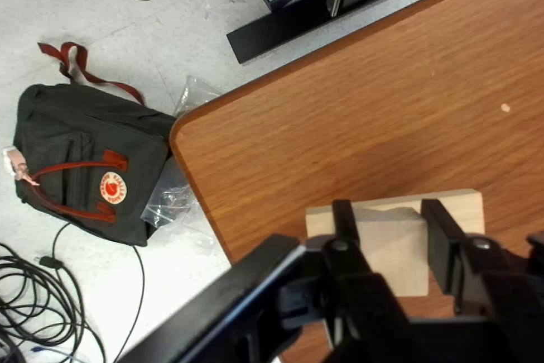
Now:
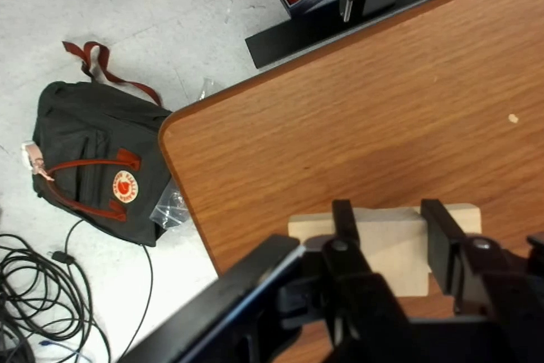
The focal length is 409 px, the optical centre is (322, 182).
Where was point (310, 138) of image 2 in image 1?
[317, 134]
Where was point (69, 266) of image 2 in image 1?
[57, 270]
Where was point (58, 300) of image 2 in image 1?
[48, 306]
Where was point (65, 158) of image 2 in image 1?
[49, 162]
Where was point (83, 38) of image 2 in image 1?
[60, 38]
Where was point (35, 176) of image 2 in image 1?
[19, 182]
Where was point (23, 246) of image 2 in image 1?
[8, 253]
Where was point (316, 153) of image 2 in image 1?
[324, 148]
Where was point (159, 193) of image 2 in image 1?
[148, 193]
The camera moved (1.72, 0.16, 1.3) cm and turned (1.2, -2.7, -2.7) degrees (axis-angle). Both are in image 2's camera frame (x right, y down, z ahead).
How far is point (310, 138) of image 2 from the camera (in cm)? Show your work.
Same point in image 1: (317, 134)
Lens distortion: small
With the camera's turn undone = (317, 134) rotated by (-1.2, 2.7, 2.7) degrees = (338, 143)
Parallax in x = 338 - 310 = 28 px
Pixels from centre = 338 - 322 = 16 px
Depth = (focal length × move right - pixels from centre × move ahead) / parallax = (409 × 1.72 - 16 × 1.3) / 28 = (703.48 - 20.8) / 28 = 682.68 / 28 = 24.4 cm
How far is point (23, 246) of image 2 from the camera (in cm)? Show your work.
Same point in image 1: (8, 253)
Lens distortion: small
With the camera's turn undone = (8, 253) rotated by (-1.2, 2.7, 2.7) degrees = (34, 245)
Parallax in x = 34 - 23 = 11 px
Pixels from centre = 34 - 322 = -288 px
Depth = (focal length × move right - pixels from centre × move ahead) / parallax = (409 × 1.72 - (-288) × 1.3) / 11 = (703.48 - (-374.4)) / 11 = 1077.88 / 11 = 98.0 cm
